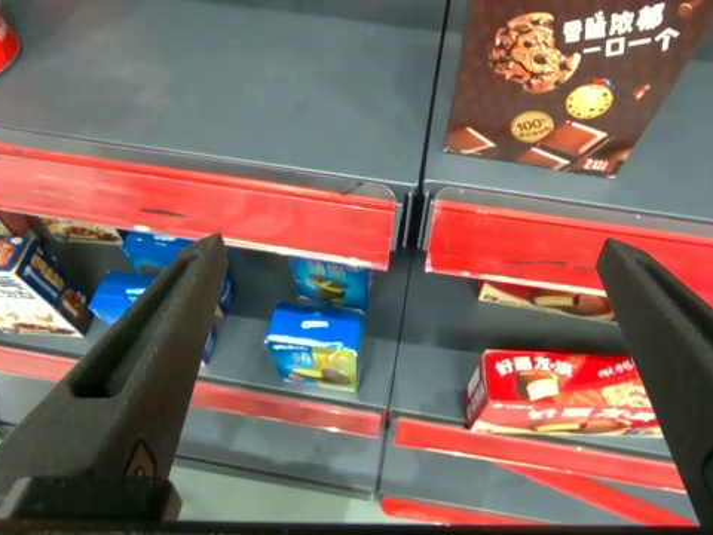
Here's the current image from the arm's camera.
viewer distance to the brown biscuit box @ 578,75: 8 inches
the point at 3,131 depth estimate: 11 inches
which nearer the point at 314,455 vs the point at 98,58: the point at 98,58
the point at 701,72 depth (from camera): 11 inches
the point at 327,198 distance from lens: 10 inches
distance from camera to the point at 554,403: 19 inches
distance camera to the point at 92,247: 28 inches
direct distance the brown biscuit box @ 578,75–the point at 3,131: 11 inches
